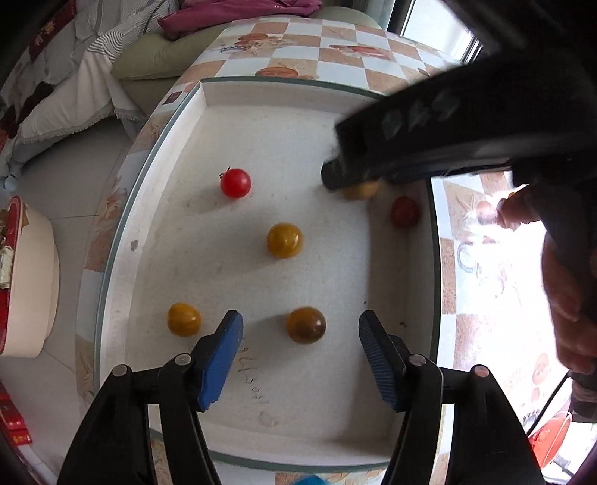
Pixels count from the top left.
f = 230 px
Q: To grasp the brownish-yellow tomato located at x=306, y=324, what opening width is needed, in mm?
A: 23mm
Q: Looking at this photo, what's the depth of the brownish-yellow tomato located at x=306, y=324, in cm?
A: 12.1cm
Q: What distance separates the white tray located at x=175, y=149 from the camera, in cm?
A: 16.4cm
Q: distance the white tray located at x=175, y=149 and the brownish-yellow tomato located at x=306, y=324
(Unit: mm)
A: 177mm
